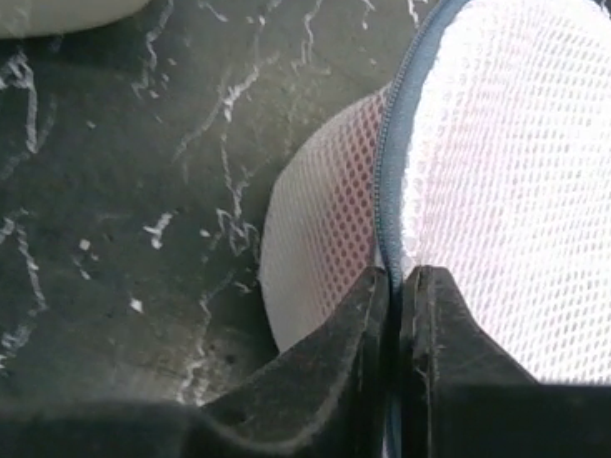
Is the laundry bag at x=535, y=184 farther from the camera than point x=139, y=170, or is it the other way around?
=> Point x=139, y=170.
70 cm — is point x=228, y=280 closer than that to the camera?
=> Yes.
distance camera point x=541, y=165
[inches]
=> 6.7 in.
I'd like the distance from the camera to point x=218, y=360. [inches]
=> 13.4 in.
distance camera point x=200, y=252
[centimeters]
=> 34.0 cm.
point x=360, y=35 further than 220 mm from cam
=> Yes.
